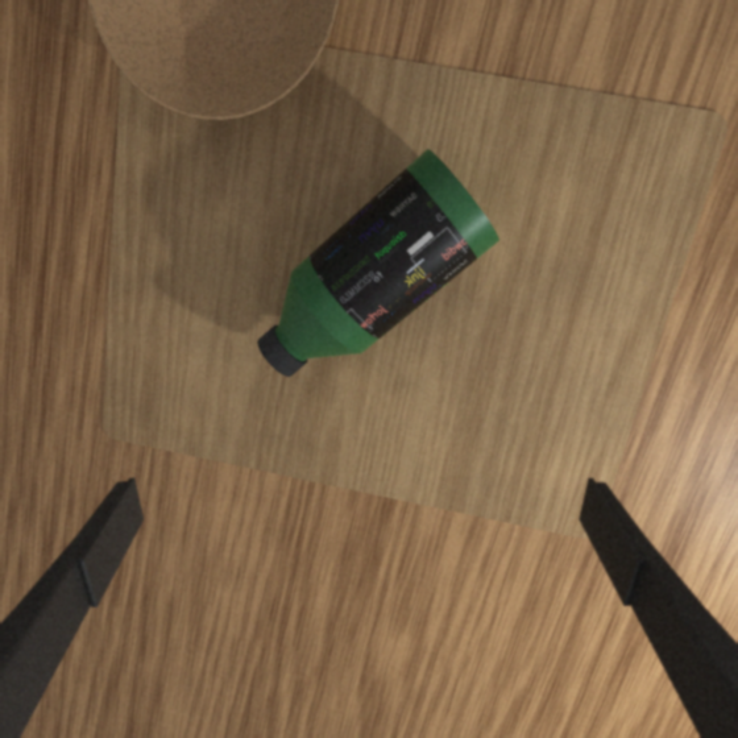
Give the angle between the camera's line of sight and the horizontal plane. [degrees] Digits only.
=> 75
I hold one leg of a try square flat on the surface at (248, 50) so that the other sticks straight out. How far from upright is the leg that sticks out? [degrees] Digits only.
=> 0
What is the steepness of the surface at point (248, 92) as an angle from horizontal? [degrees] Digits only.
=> 43
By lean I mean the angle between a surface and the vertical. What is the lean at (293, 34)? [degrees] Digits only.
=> 49
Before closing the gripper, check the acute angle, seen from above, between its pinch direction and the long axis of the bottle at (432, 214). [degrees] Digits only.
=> 41
